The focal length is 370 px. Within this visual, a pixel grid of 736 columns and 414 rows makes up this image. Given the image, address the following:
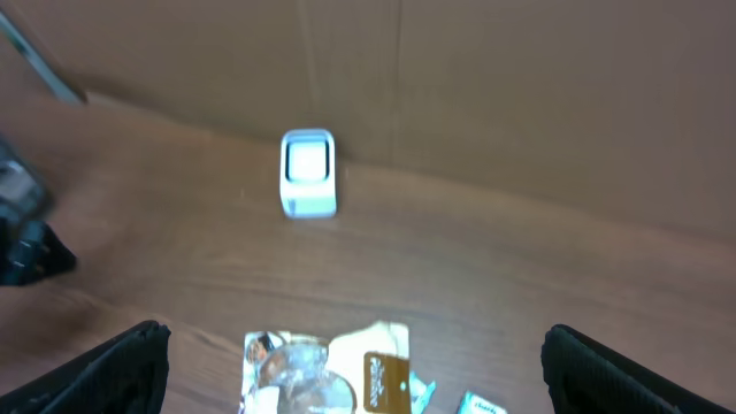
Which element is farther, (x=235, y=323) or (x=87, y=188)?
(x=87, y=188)

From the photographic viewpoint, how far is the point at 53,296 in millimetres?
572

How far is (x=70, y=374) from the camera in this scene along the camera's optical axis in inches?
2.58

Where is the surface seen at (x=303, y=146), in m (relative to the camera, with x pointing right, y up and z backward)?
(-0.103, 0.098, -0.621)

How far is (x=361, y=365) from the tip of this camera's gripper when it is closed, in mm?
395

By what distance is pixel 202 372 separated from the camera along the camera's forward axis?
0.502 meters

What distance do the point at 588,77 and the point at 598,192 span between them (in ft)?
0.727

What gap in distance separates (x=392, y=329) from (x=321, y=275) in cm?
14.3

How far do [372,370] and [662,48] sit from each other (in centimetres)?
49.2

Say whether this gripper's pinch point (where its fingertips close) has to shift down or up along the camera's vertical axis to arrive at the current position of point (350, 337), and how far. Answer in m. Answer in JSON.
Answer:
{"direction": "down", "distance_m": 0.136}

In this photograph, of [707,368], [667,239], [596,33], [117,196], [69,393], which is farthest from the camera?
[117,196]

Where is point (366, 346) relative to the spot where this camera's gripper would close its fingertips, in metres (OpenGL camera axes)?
(0.002, -0.144, -0.377)

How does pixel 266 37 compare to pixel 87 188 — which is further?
pixel 87 188

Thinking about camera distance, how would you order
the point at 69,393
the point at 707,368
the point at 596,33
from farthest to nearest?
the point at 707,368 → the point at 596,33 → the point at 69,393

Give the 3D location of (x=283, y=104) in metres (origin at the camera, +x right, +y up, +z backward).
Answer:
(-0.146, 0.182, -0.670)

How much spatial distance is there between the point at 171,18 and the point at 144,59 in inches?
5.81

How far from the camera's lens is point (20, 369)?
1.671 feet

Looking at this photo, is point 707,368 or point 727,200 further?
point 727,200

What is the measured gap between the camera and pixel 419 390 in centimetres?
46.6

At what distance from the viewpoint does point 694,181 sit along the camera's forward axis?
1.723 ft

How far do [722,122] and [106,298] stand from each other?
87.4 cm

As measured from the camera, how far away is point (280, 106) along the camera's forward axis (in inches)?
26.57

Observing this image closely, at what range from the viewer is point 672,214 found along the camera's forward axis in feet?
1.920

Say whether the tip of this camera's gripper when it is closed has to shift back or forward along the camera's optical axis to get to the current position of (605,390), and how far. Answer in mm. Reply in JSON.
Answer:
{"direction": "back", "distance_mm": 23}

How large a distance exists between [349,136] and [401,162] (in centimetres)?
10.9

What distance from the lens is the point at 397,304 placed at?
1.801ft

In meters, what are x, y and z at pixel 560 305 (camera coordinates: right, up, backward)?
(0.286, -0.146, -0.541)
